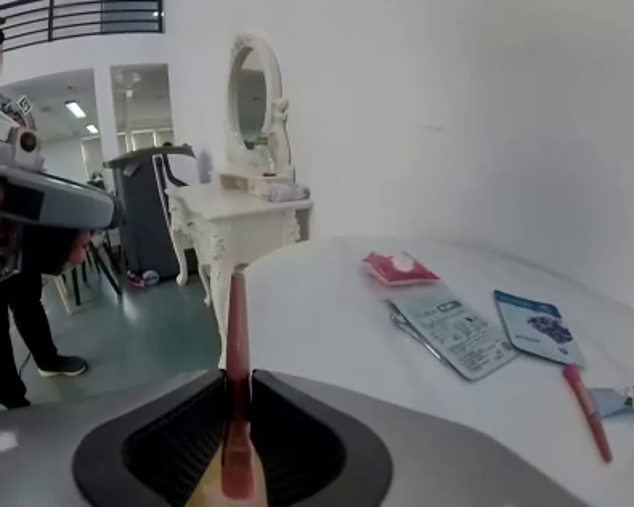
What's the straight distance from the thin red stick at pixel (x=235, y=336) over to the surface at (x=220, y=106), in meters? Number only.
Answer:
1.737
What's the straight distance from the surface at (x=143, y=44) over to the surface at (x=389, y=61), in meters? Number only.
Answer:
3.347
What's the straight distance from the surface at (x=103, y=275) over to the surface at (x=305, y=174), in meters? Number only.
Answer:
2.087
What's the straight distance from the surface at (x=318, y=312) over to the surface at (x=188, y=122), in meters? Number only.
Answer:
2.491
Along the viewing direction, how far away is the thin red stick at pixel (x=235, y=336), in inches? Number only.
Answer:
4.2
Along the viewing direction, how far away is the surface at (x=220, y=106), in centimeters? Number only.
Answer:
138.6
